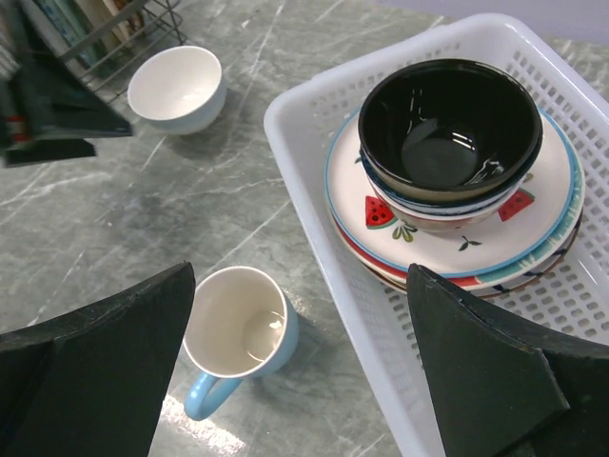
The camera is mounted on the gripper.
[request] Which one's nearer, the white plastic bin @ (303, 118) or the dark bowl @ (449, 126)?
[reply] The dark bowl
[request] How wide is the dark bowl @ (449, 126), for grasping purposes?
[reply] 11.3 centimetres
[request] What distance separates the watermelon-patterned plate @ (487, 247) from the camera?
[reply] 29.5 centimetres
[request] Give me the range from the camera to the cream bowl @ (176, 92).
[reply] 48.9 centimetres
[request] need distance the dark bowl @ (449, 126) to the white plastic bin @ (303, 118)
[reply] 14.6 centimetres
